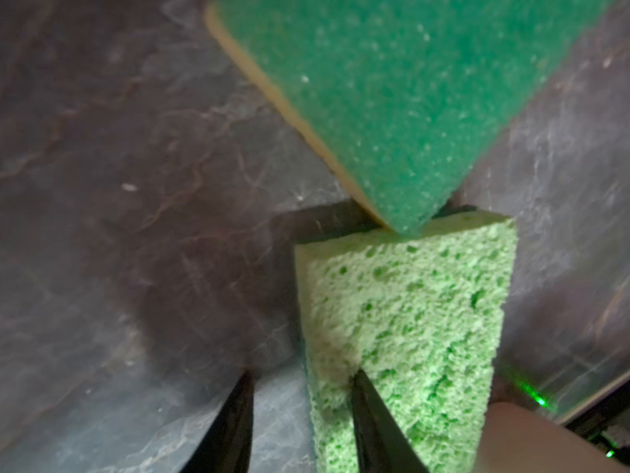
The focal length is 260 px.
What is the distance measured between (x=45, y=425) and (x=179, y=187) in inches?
3.11

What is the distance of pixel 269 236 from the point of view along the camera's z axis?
0.083 meters

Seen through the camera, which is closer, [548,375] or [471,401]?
[471,401]

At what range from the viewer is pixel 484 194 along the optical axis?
0.108 metres

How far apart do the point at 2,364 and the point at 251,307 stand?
0.218 ft

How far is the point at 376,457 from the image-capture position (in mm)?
67

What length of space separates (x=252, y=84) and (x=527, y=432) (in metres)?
0.190

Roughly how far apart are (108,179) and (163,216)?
0.015 meters

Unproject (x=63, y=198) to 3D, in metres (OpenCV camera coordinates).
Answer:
(-0.061, -0.009, 0.062)

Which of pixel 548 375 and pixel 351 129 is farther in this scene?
pixel 548 375

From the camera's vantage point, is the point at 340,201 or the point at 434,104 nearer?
the point at 434,104

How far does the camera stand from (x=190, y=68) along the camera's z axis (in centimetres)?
6.3

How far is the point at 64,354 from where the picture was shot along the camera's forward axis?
0.236ft

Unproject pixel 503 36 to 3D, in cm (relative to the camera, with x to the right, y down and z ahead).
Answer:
(4.5, -4.5, 6.6)

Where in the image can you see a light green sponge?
(411, 319)

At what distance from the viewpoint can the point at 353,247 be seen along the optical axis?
0.246ft

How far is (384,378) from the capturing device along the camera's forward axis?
0.298ft

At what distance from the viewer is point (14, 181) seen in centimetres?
5.8
